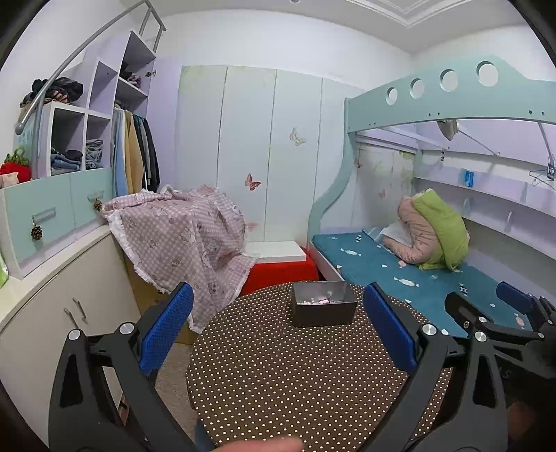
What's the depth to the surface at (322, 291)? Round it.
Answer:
Around 0.52m.
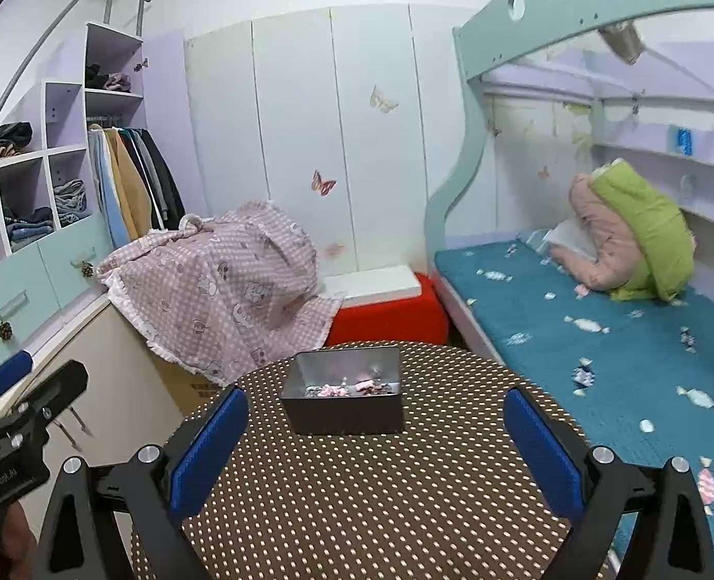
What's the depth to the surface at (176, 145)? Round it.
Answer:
Around 1.29m.
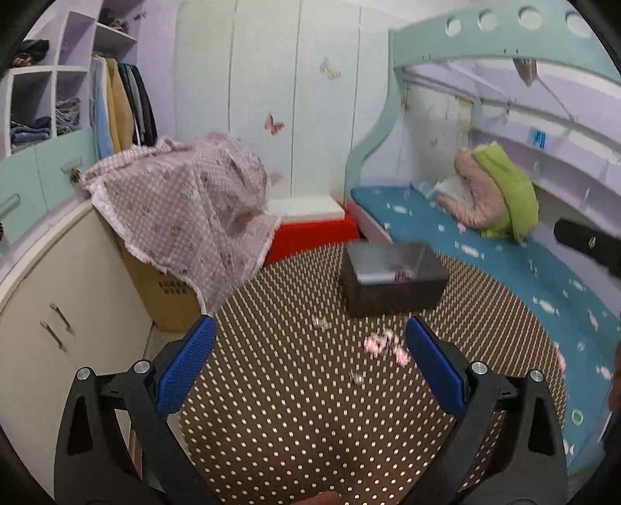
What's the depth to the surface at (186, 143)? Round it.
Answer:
Around 1.02m.
